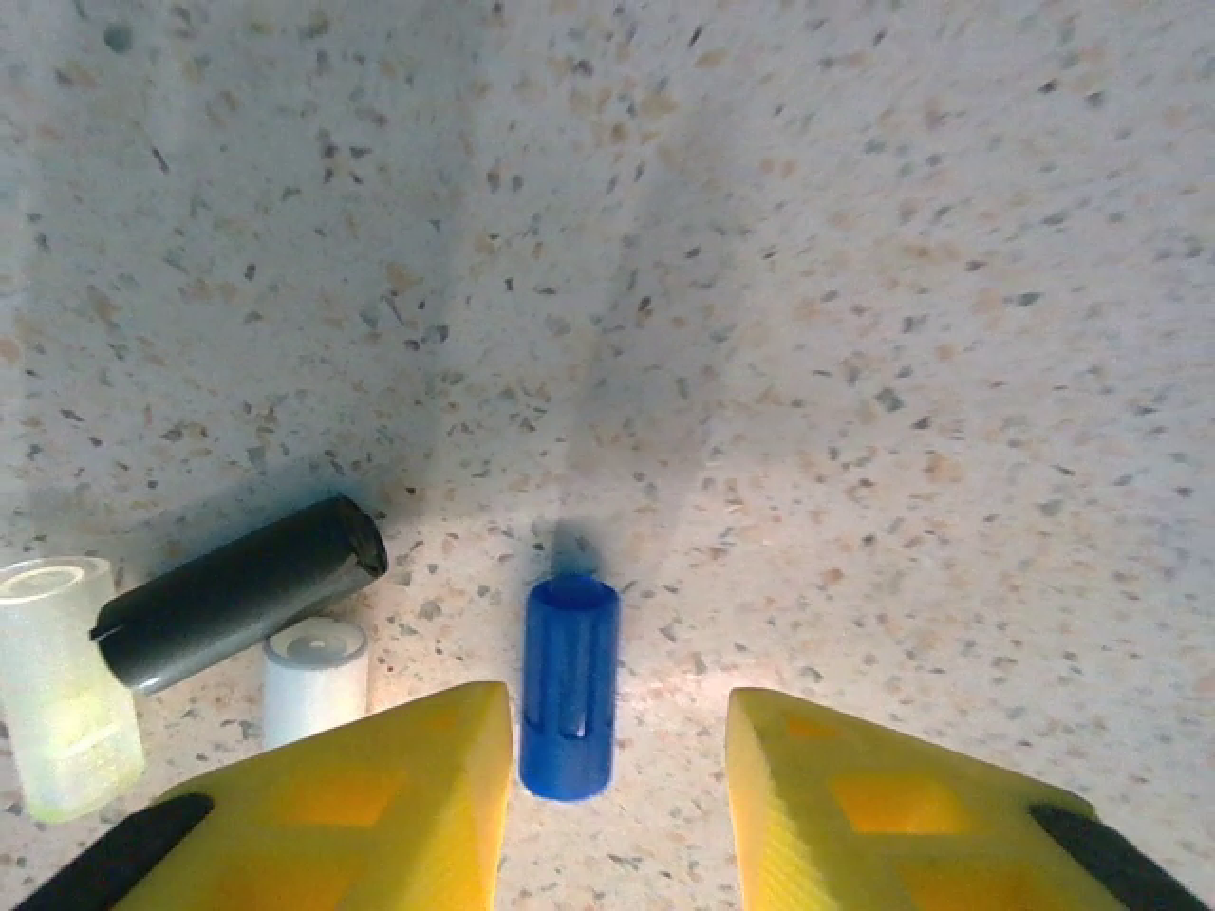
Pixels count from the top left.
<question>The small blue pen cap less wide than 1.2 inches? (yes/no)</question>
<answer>Yes</answer>
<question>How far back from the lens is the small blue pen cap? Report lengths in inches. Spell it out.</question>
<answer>Four inches</answer>
